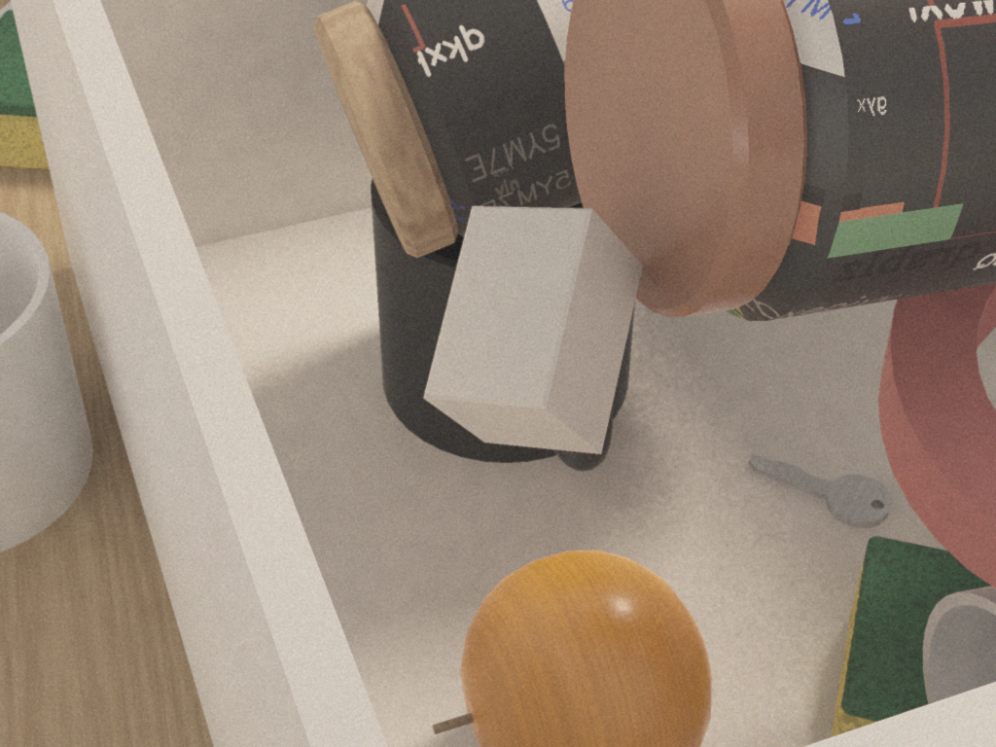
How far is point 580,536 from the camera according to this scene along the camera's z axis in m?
0.498

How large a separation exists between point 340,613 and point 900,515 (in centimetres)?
17.3

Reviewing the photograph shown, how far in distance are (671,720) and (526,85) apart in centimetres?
16.2

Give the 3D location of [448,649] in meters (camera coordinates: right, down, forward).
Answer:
(-0.014, 0.078, 0.467)

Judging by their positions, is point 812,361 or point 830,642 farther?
point 812,361

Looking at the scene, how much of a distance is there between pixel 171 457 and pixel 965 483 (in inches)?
6.64

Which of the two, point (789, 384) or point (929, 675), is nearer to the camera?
point (929, 675)

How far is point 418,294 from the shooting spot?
0.483 m

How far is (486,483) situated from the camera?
513 millimetres

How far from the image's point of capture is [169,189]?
266 mm

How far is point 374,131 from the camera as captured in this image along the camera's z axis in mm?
420

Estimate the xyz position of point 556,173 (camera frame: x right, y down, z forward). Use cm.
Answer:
(1.6, -5.3, 43.4)

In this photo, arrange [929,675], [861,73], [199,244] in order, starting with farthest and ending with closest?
[199,244]
[929,675]
[861,73]

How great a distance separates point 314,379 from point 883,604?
0.205 metres

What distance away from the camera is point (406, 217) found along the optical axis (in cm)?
43.1

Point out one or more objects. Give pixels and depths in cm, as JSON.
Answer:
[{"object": "key", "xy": [838, 494], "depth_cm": 50.6}]

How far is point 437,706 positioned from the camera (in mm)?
453

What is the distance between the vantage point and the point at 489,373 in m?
0.304
